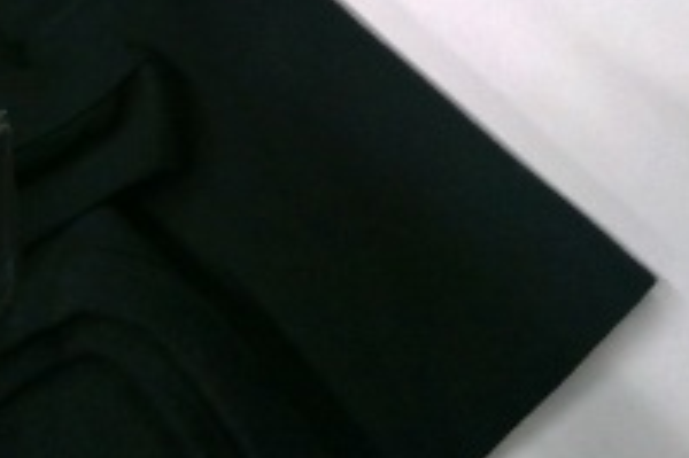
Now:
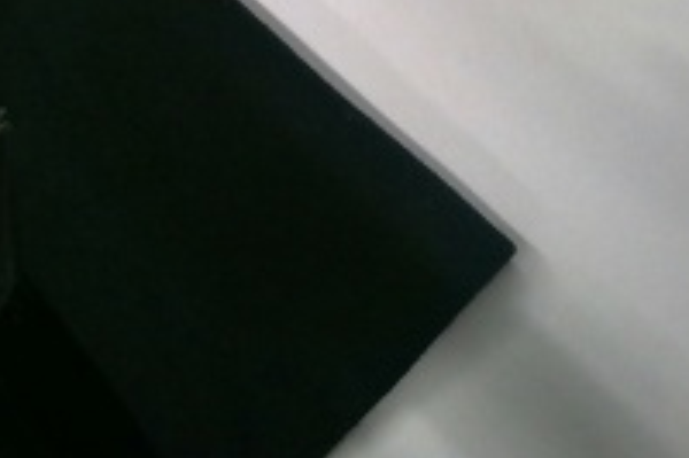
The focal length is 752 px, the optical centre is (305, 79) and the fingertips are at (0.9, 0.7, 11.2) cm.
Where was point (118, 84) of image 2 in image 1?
[317, 134]
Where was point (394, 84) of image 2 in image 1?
[547, 147]
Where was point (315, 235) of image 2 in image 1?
[487, 263]
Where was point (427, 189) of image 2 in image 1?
[578, 230]
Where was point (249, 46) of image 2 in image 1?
[426, 109]
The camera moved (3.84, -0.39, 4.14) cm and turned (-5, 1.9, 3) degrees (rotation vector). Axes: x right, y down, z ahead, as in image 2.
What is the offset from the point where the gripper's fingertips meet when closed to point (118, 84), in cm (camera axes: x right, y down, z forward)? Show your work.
Same point in image 1: (317, 134)
Lens distortion: small
Without the rotation = (317, 134) rotated by (5, -1.9, -3) degrees = (293, 68)
Disparity in x = 293 - 118 = 175 px
Pixels from centre = 293 - 305 = -12 px
Depth = (focal length * move right - pixels from centre * move ahead) / disparity = (752 * 3.84 - (-12) * 4.14) / 175 = (2887.68 - (-49.68)) / 175 = 2937.36 / 175 = 16.8 cm
Right of the camera = (x - centre x) * depth / focal length = (118 - 305) * 16.8 / 752 = -4.2 cm
Down from the camera = (y - centre y) * depth / focal length = (84 - 79) * 16.8 / 752 = 0.1 cm
Offset = (right, down, depth) - fingertips = (-4.2, 0.1, 16.8) - (0.9, 0.7, 11.2) = (-5.1, -0.6, 5.6) cm
Between the fingers? no
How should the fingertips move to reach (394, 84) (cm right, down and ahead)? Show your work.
Same point in image 1: (547, 147)
Lens distortion: small
Without the rotation = (547, 147) rotated by (5, -1.9, -3) degrees = (520, 69)
Disparity in x = 520 - 394 = 126 px
Pixels from centre = 520 - 305 = 215 px
Depth = (focal length * move right - pixels from centre * move ahead) / disparity = (752 * 3.84 - 215 * 4.14) / 126 = (2887.68 - 890.1) / 126 = 1997.58 / 126 = 15.9 cm
Right of the camera = (x - centre x) * depth / focal length = (394 - 305) * 15.9 / 752 = 1.9 cm
Down from the camera = (y - centre y) * depth / focal length = (84 - 79) * 15.9 / 752 = 0.1 cm
Offset = (right, down, depth) - fingertips = (1.9, 0.1, 15.9) - (0.9, 0.7, 11.2) = (1.0, -0.6, 4.7) cm
Between the fingers? no
